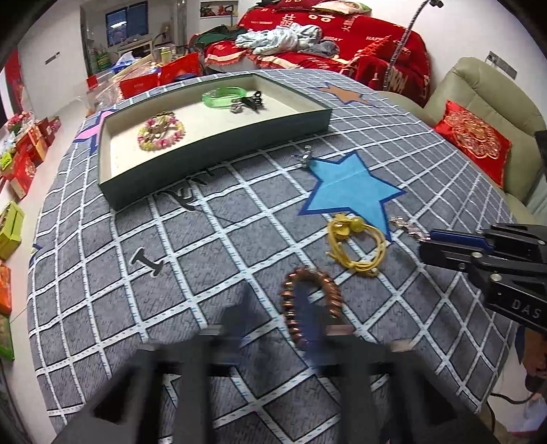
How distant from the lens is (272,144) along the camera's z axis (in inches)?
9.53

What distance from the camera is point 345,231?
0.553 ft

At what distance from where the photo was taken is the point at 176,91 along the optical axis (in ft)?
0.958

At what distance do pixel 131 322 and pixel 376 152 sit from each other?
1.075 ft

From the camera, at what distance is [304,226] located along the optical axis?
17.4 cm

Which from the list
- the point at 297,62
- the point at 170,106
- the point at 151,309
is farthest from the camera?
the point at 297,62

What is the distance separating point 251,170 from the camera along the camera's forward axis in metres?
0.212

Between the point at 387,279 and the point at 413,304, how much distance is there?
0.105 feet

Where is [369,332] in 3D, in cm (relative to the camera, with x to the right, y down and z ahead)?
(6.7, 7.6, 12.3)

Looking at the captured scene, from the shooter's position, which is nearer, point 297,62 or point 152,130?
point 152,130

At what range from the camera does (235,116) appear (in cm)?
28.0

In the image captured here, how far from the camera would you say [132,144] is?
0.238 metres

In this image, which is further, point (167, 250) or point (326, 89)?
point (326, 89)

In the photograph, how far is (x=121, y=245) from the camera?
148 millimetres

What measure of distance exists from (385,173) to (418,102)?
1.453 meters

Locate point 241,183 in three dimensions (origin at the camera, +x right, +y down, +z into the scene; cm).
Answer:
(-3.0, -3.7, 19.9)

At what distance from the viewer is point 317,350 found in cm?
7.3

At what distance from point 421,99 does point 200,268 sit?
1708mm

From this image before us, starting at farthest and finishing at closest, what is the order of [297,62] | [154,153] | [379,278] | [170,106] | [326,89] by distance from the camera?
[297,62] > [326,89] > [170,106] > [154,153] > [379,278]

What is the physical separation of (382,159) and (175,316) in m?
0.288

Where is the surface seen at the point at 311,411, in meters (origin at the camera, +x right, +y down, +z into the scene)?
(0.023, 0.113, 0.090)

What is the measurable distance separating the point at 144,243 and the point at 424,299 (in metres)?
0.237

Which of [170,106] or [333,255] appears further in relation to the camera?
[170,106]
